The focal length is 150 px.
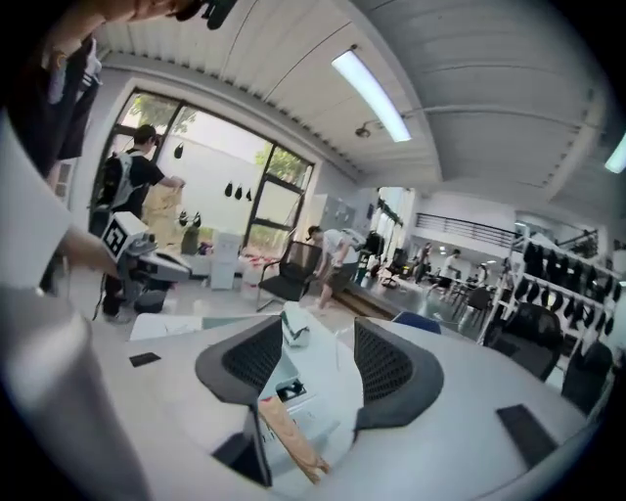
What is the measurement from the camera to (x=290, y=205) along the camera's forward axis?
3114mm

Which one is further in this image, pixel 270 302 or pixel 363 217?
pixel 363 217

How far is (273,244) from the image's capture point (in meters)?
3.102

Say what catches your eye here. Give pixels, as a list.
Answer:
- handle (289, 434)

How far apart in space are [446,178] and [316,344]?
3264 millimetres

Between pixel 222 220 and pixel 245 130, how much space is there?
1.679 meters

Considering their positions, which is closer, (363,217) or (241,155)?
(241,155)

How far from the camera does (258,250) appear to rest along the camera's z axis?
2942 millimetres

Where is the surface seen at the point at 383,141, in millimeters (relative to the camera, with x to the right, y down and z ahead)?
(1168, -1769, 2037)

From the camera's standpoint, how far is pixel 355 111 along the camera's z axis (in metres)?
1.584

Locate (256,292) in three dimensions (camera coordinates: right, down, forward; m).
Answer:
(-0.816, 0.639, 2.010)

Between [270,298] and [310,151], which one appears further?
[310,151]

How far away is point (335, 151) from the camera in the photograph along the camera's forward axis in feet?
9.315

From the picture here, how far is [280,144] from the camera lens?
253.1 cm

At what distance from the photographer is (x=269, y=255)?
10.240ft

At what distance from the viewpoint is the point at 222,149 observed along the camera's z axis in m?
2.022

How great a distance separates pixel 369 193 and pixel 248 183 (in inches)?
127.81

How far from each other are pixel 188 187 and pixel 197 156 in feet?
1.752
